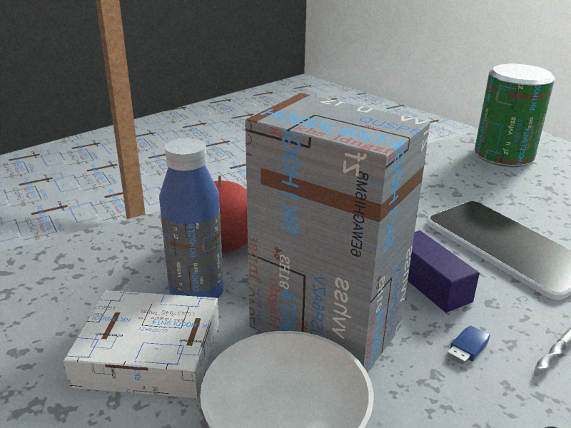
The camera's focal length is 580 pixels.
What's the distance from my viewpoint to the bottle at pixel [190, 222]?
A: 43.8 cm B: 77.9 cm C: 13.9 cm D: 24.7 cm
A
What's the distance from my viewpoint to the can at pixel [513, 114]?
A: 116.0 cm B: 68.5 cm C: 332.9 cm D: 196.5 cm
B
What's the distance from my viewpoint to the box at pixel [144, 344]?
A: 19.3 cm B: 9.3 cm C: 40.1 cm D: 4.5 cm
C
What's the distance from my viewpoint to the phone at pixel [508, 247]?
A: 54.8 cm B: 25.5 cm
A
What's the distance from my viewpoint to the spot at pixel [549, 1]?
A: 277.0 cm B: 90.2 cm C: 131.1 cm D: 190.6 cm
A
